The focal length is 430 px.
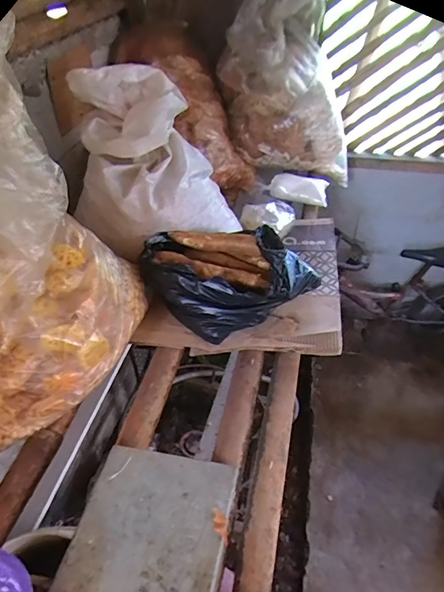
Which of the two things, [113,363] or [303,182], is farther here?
[303,182]

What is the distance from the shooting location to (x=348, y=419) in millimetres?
1742

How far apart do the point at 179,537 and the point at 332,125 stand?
1.094 meters

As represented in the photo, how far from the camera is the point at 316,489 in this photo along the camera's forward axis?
151.0cm

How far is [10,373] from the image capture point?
2.045ft

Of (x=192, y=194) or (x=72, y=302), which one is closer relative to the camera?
(x=72, y=302)

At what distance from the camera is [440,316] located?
1.898 m

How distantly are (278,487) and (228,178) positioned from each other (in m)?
0.913

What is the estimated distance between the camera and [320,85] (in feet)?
3.789

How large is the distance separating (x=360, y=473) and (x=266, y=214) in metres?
1.066

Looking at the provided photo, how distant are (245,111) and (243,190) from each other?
0.743ft

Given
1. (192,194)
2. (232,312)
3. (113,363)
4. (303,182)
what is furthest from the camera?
(303,182)

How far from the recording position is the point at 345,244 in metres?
1.665

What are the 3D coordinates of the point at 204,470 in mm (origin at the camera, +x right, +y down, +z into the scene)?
(-26, 261, 640)

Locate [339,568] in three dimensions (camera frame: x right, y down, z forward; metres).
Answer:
(0.358, 0.834, 1.306)

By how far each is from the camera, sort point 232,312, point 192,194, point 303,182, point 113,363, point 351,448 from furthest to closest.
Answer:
1. point 351,448
2. point 303,182
3. point 192,194
4. point 232,312
5. point 113,363

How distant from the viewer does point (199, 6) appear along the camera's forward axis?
49.78 inches

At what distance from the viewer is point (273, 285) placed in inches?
31.58

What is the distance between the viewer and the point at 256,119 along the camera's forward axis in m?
1.245

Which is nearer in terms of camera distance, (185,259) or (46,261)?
(46,261)

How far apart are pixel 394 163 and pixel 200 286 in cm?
103.9

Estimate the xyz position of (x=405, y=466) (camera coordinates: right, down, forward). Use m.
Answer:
(0.690, 0.641, 1.605)

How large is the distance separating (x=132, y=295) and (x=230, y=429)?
30.7cm
